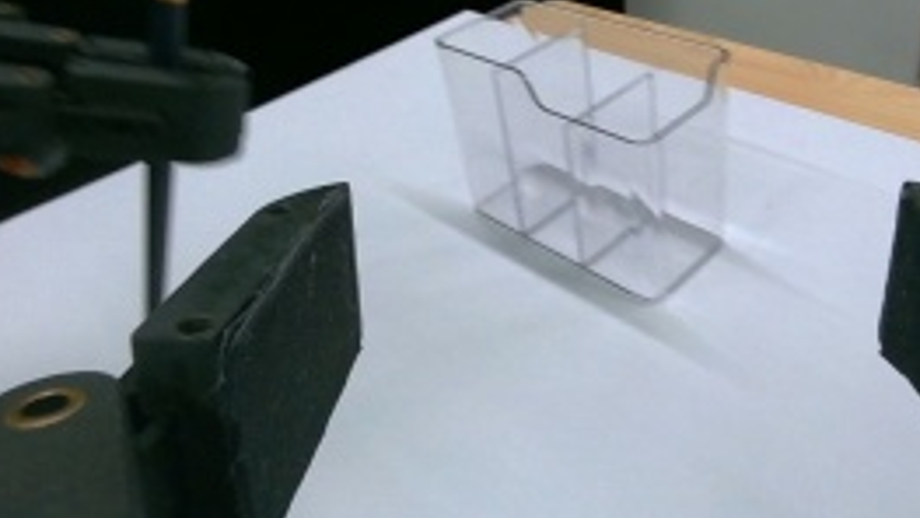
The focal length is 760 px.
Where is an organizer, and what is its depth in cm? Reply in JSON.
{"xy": [596, 138], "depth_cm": 30.8}
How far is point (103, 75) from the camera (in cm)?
17.9
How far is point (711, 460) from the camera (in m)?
0.271
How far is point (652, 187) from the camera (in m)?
0.304
